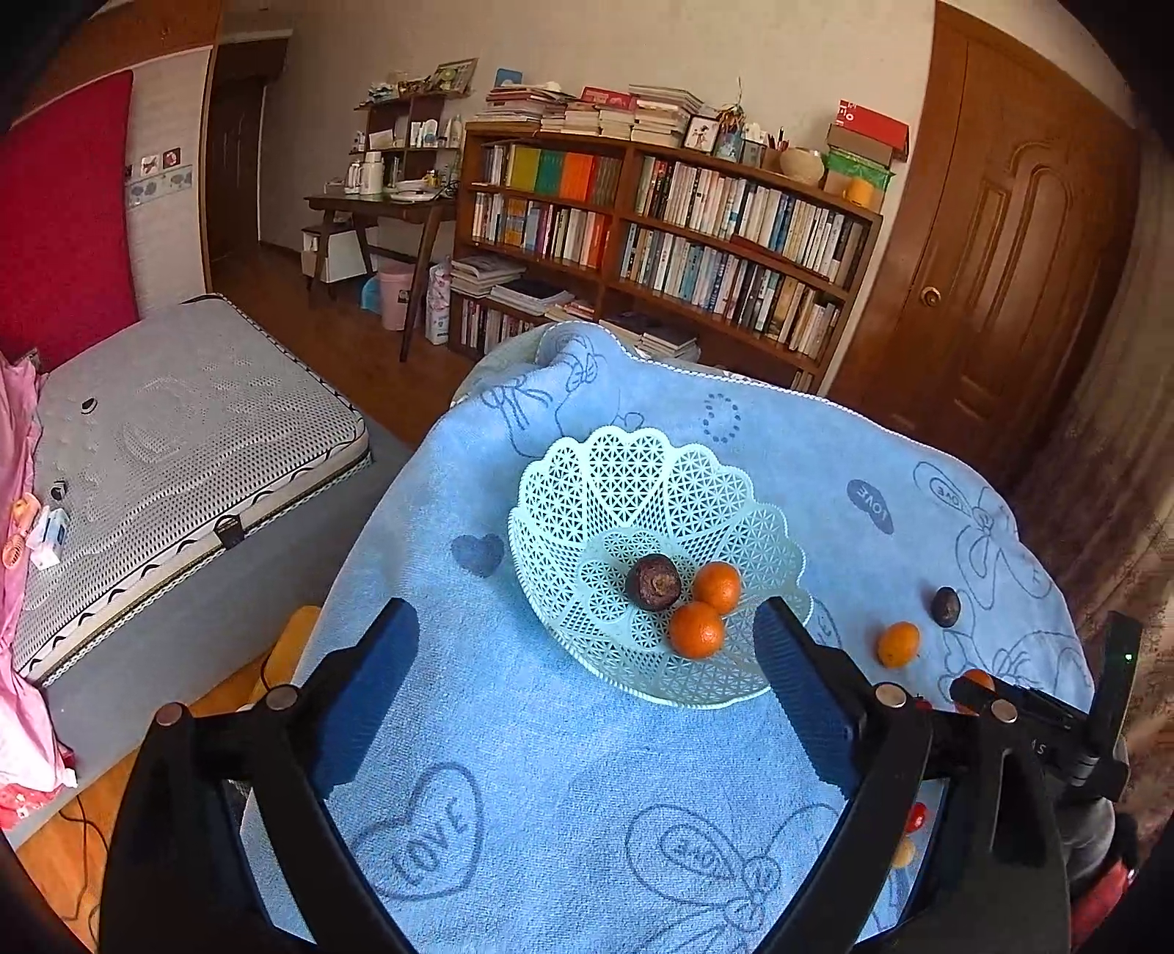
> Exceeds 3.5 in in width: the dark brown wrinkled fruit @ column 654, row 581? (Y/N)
N
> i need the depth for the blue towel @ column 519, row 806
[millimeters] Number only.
188
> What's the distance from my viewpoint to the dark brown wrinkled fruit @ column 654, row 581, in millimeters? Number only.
293
